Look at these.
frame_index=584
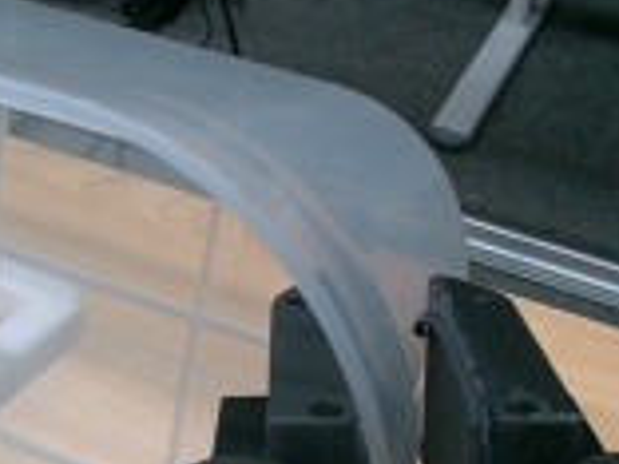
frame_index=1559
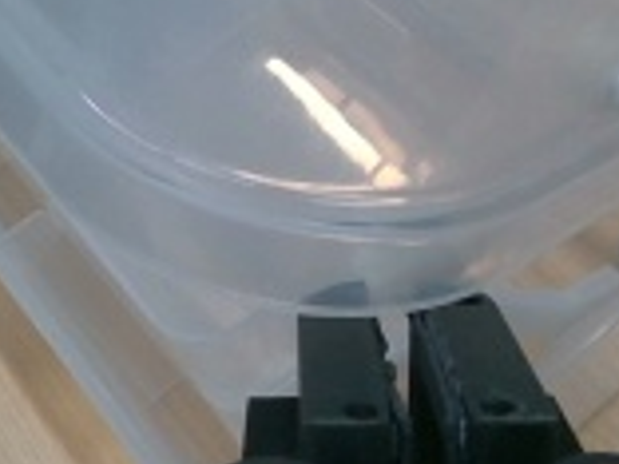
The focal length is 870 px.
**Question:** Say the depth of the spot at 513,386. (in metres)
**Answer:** Around 0.08 m

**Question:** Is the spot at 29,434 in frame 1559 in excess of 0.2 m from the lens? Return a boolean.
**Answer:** True

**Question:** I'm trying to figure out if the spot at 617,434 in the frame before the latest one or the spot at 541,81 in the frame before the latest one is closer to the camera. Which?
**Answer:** The spot at 617,434 in the frame before the latest one

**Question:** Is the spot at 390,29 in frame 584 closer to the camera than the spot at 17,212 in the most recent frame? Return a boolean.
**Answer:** False

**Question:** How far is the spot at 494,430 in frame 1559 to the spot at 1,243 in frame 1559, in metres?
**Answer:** Around 0.14 m

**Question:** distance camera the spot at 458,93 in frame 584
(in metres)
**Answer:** Around 1.49 m

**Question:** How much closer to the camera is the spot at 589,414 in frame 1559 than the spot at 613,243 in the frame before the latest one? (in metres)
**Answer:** 1.05 m

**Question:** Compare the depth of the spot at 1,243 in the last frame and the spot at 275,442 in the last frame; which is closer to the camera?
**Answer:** The spot at 275,442 in the last frame

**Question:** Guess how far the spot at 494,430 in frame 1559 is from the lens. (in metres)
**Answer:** Around 0.07 m

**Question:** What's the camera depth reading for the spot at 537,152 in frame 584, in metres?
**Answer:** Around 1.43 m

